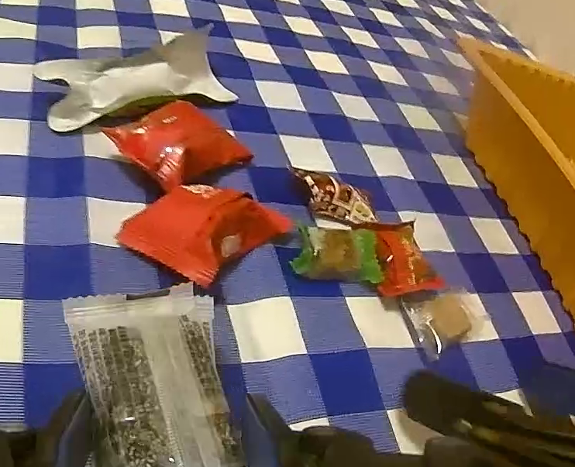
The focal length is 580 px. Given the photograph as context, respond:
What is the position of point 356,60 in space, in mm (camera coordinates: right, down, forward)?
(57, -132, 431)

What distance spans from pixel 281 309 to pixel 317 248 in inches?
1.24

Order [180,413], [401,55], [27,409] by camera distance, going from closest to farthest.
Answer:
[180,413] < [27,409] < [401,55]

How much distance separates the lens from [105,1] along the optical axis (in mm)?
380

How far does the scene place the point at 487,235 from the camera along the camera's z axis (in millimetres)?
331

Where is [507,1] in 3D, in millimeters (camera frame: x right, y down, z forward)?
(294, -293, 663)

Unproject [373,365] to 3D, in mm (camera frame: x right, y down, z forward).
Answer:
(36, 53, 234)

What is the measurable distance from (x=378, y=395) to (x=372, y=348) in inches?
0.91

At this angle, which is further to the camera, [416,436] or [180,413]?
[416,436]

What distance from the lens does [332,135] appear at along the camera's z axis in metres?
0.343

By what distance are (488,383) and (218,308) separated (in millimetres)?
130

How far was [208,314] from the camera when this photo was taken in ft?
0.562

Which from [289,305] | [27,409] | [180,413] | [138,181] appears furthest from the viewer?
[138,181]

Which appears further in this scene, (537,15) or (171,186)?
(537,15)

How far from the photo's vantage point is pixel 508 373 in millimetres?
259

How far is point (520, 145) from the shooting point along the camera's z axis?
326mm

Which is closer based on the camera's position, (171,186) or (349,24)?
(171,186)

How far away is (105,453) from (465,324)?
178 millimetres

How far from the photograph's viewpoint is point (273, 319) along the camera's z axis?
233 millimetres

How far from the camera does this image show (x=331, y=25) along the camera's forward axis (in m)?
0.463

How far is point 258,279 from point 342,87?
197 mm

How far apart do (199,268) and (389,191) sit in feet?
0.474

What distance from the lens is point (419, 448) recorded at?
213 millimetres
